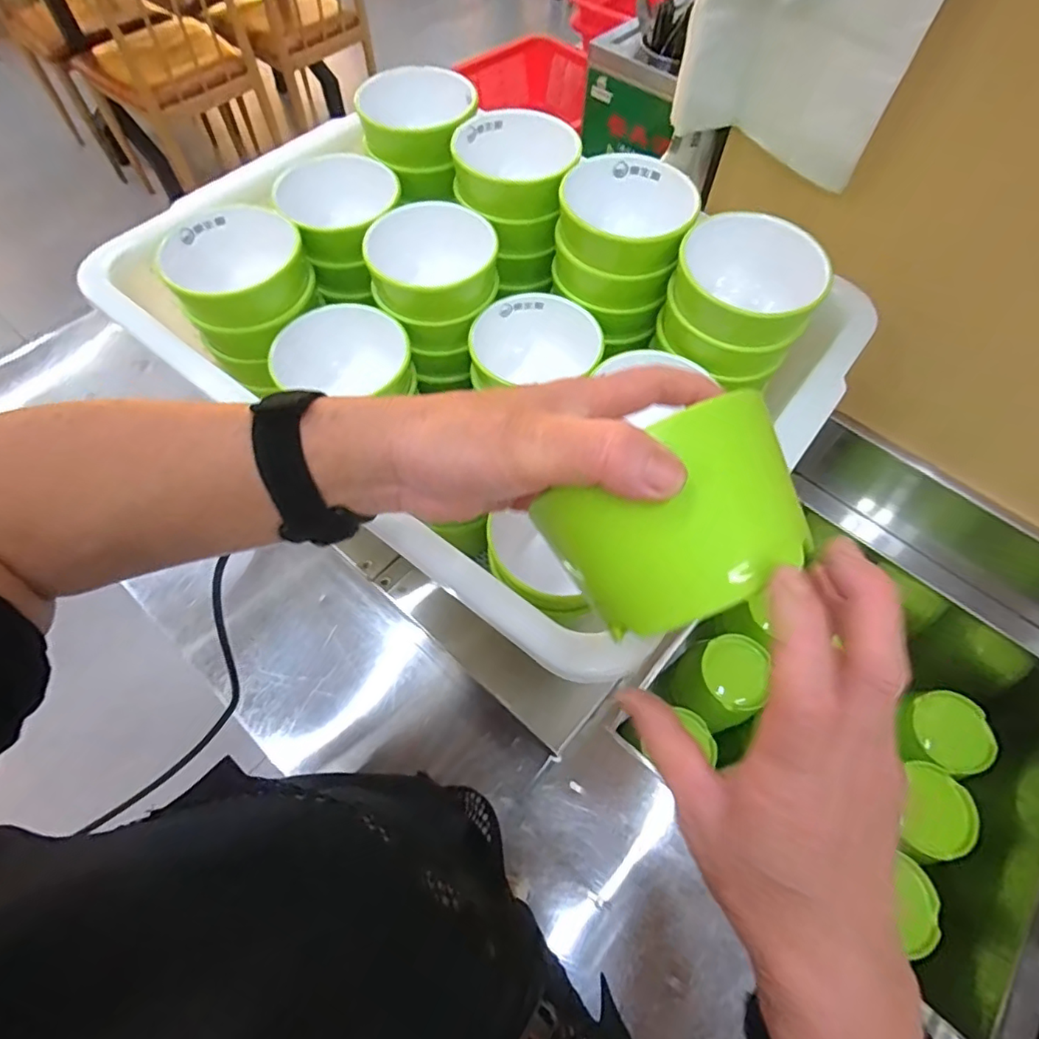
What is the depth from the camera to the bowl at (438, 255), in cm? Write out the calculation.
Edges: (363, 255), (497, 255)
True size across the line of sight ≈ 11.4 cm
Size in the image = 497 − 363 = 134 px
Focal length ≈ 570 px
Depth = focal length × true size / size in the image = 570 × 11.4 / 134 = 48.5 cm
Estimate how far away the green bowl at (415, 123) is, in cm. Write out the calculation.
Edges: (354, 106), (478, 106)
True size across the line of sight ≈ 11.3 cm
Size in the image = 478 − 354 = 124 px
Depth = focal length × true size / size in the image = 570 × 11.3 / 124 = 51.9 cm
